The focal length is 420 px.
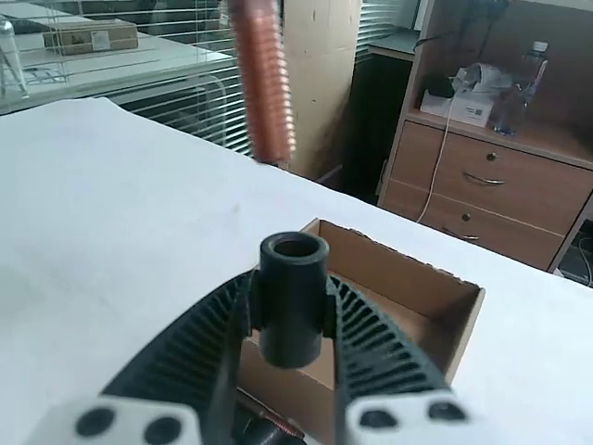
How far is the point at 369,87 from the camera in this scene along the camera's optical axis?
1588 mm

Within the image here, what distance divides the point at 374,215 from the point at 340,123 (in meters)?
1.037

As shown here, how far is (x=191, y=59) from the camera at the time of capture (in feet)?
3.308

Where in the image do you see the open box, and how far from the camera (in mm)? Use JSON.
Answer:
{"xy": [436, 296], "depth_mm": 353}

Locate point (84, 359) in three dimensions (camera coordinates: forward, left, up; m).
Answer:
(0.289, 0.152, -0.094)

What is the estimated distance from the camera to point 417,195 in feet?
4.011

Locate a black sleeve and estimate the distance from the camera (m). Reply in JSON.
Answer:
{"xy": [294, 311], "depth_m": 0.130}

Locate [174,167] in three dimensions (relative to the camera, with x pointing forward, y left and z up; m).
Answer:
(0.543, 0.169, 0.072)

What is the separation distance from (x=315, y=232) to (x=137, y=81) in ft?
2.256

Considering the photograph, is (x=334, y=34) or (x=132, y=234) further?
(x=334, y=34)

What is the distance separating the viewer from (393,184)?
1248mm

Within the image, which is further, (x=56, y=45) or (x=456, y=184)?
(x=456, y=184)

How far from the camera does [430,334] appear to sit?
349 millimetres

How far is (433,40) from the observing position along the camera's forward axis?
104.7 cm

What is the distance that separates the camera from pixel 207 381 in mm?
87

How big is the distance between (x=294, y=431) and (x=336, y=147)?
4.364ft

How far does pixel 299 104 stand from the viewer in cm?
120.9

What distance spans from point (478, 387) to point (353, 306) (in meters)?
0.247
